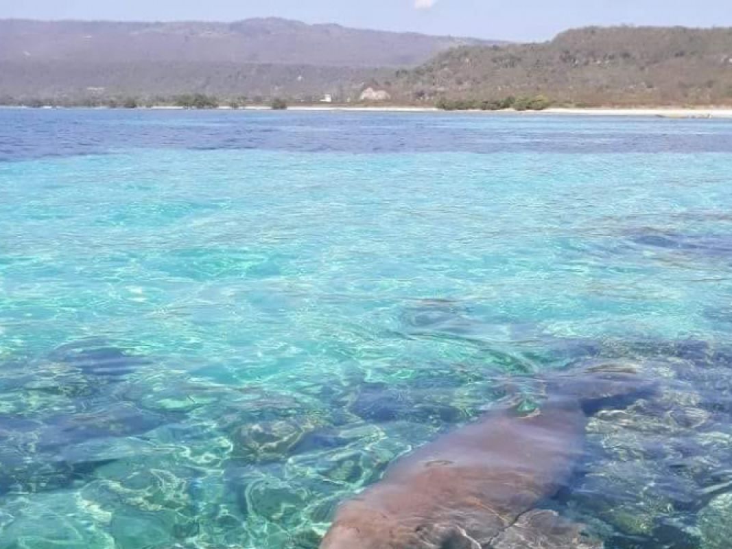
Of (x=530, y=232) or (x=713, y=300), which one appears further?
(x=530, y=232)

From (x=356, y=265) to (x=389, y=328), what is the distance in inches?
138

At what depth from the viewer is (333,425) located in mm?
6606

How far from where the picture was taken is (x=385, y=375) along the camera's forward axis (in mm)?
7793

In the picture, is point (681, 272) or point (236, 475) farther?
point (681, 272)

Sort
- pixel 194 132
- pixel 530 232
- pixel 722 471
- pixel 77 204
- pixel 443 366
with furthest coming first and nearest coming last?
pixel 194 132 > pixel 77 204 > pixel 530 232 > pixel 443 366 > pixel 722 471

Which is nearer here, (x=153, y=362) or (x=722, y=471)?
(x=722, y=471)

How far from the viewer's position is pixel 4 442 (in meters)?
6.19

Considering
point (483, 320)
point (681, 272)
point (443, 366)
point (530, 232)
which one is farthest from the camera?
point (530, 232)

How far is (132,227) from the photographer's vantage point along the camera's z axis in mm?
16396

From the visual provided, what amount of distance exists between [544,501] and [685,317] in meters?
5.15

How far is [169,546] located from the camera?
4.95 m

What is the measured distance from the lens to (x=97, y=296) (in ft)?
35.6

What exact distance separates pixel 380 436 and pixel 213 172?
2146 cm

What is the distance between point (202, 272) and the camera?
40.6 feet

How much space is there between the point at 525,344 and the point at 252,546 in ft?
14.3

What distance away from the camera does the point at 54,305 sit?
1035 centimetres

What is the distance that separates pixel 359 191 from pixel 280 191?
2.00 metres

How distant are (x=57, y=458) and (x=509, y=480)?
3.07m

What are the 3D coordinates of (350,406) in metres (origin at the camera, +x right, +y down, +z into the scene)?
(-0.12, 1.07, 7.03)

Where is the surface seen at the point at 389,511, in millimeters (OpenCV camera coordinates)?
(126, 1280, 4703)

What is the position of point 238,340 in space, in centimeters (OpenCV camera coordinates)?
(-132, 68, 904)

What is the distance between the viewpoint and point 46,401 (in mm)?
6960
